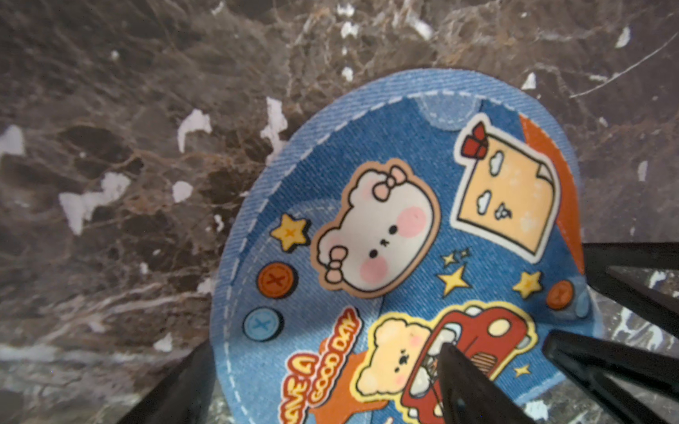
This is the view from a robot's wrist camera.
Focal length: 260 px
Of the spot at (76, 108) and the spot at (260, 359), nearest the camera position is the spot at (76, 108).
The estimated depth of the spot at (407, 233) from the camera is 10.0 cm.
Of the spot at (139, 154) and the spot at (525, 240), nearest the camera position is the spot at (139, 154).
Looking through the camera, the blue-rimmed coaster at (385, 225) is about 9.7 cm away.
